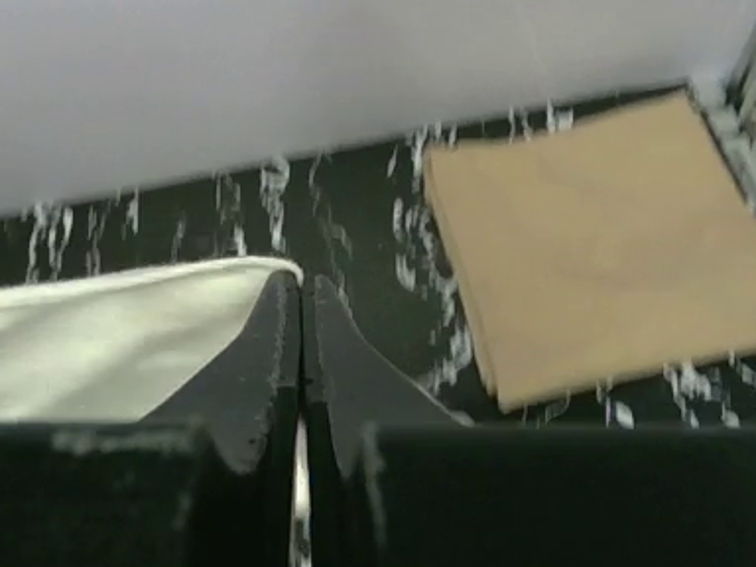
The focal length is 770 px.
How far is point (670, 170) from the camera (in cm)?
60.3
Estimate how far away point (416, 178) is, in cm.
67.2
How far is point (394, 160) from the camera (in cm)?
68.5
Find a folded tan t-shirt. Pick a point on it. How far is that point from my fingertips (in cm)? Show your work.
Where the fingertips would meet: at (299, 294), depth ≈ 14.9 cm
Folded tan t-shirt: at (605, 247), depth ≈ 58.0 cm
Ahead = object depth − fingertip depth = 58.0 − 14.9 = 43.1 cm
Right of the fingertips ≈ 22.5 cm
Down from the fingertips ≈ 2.1 cm
Straight-line distance = √(ahead² + right² + down²) = √(43.1² + 22.5² + 2.1²) = 48.7 cm
